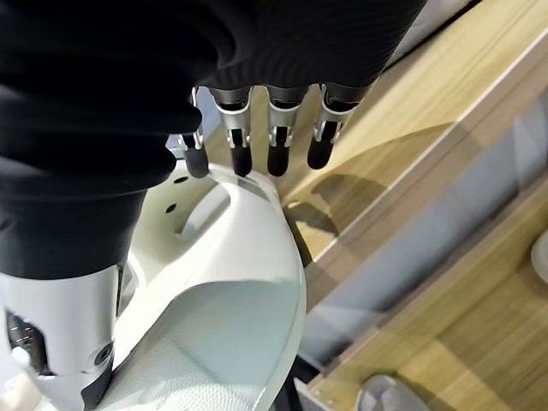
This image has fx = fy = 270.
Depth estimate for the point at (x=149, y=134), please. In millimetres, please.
around 54 mm
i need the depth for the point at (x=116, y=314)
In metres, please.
around 0.077 m
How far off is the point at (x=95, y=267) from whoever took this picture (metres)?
around 0.063 m
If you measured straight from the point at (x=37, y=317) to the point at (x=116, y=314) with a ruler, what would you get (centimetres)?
around 1.8 cm
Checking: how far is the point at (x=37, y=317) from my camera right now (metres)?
around 0.063 m
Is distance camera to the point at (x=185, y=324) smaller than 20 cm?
yes
